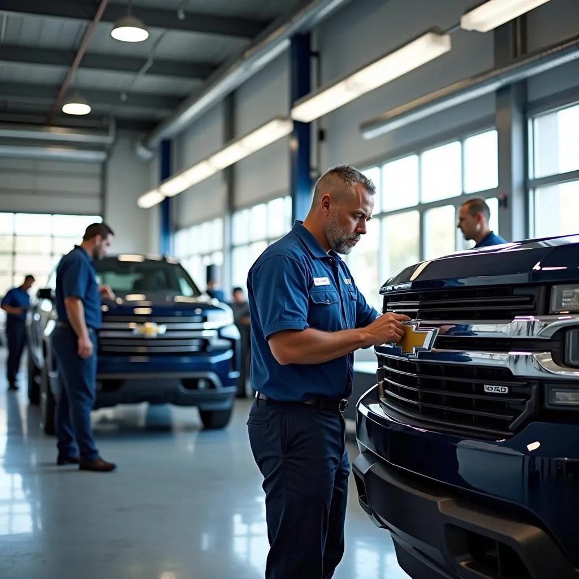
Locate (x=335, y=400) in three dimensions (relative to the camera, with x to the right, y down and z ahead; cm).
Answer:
(15, 35, 249)

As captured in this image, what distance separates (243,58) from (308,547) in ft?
37.0

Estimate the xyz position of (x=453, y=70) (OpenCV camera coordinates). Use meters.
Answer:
(1.95, -2.61, 9.39)

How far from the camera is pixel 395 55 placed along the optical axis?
27.1 feet

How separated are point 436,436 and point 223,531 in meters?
2.29

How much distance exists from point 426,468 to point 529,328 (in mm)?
485

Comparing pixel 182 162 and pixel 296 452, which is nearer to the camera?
pixel 296 452

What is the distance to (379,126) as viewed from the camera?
10.3m

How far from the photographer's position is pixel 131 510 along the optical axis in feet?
14.8

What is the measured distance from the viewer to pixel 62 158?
22.1 m

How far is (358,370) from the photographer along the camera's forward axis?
6504mm

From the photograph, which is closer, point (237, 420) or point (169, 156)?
point (237, 420)

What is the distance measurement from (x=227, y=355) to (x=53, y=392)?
60.8 inches

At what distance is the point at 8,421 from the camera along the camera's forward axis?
26.8 feet

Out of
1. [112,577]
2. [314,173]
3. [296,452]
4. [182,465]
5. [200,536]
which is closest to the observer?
[296,452]

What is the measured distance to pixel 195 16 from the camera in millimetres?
13078

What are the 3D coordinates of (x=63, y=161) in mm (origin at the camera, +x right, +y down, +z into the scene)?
(-6370, -3611, 22234)

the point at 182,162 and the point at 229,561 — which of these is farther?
the point at 182,162

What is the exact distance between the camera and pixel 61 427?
5.88 meters

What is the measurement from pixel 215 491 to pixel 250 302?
9.04 ft

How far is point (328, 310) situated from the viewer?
2.51 metres

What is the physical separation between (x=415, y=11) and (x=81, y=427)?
7132 mm

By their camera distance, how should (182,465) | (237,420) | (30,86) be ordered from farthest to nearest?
(30,86) → (237,420) → (182,465)
